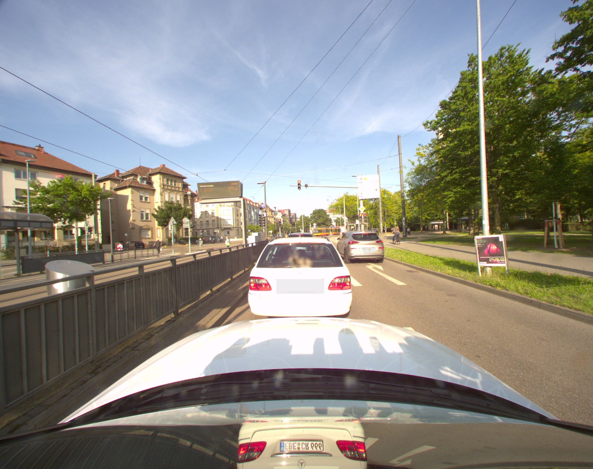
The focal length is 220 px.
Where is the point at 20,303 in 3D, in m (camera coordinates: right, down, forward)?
(-7.69, 1.90, 6.08)

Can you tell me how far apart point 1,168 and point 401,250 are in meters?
50.2

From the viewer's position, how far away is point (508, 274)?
6.13 metres

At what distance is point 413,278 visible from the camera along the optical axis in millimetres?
7253

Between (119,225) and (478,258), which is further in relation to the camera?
(119,225)

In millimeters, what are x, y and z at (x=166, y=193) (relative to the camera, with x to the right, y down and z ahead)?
(-29285, -8620, 48590)

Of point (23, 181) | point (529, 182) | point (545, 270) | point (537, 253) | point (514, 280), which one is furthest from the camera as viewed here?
point (23, 181)

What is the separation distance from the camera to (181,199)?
51740mm

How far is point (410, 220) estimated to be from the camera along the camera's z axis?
7793 cm

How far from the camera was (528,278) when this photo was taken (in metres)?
5.76

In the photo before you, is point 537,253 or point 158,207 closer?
point 537,253

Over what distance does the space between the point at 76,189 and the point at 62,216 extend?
4228 millimetres

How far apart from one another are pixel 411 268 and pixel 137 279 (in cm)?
936

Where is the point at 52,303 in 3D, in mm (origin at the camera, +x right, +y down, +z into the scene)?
(-6674, 1857, 5981)

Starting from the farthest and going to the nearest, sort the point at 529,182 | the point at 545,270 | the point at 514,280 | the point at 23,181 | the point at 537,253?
1. the point at 23,181
2. the point at 529,182
3. the point at 537,253
4. the point at 545,270
5. the point at 514,280

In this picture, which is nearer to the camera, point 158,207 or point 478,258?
point 478,258

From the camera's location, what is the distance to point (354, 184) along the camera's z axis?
19313 mm

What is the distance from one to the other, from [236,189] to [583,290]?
962cm

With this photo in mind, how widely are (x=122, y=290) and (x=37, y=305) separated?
19.7 ft

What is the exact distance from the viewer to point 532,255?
29.7 feet

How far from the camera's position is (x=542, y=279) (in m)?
5.42

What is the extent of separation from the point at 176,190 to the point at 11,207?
951 inches

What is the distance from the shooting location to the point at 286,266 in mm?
3475
